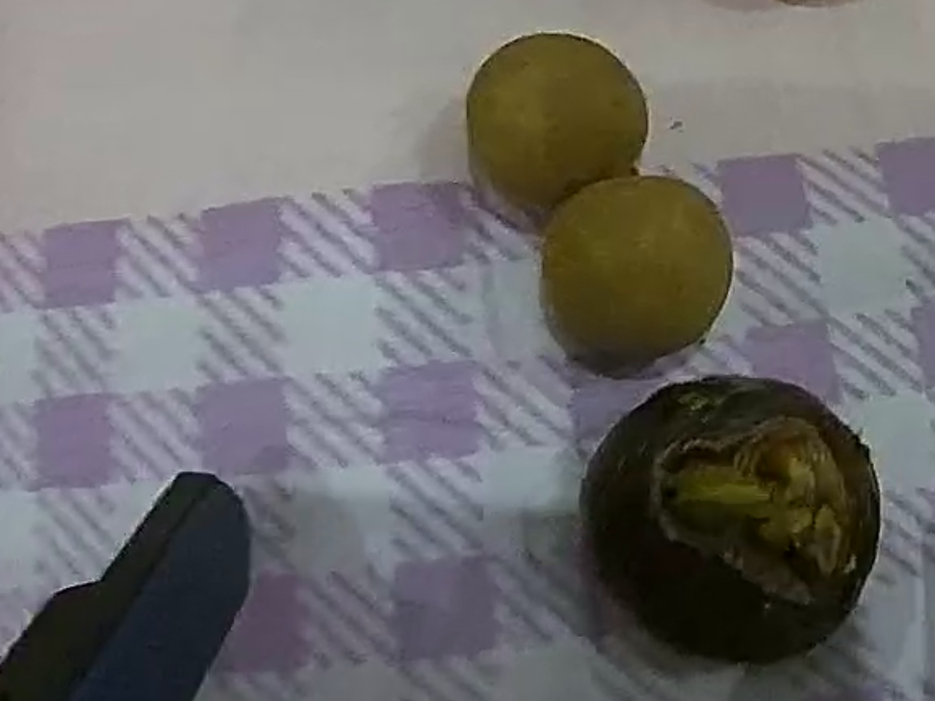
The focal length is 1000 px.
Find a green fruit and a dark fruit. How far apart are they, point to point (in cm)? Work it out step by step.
Green fruit: pixel (554, 107), depth ≈ 12.8 cm
Dark fruit: pixel (733, 507), depth ≈ 10.9 cm
Gap across the image ≈ 5.1 cm
Depth gap = 12.8 − 10.9 = 1.9 cm
Distance = √(gap across the image² + depth gap²) = √(5.1² + 1.9²) = 5.4 cm
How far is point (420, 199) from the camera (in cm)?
14.2
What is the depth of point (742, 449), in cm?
11.3
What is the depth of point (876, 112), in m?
0.155
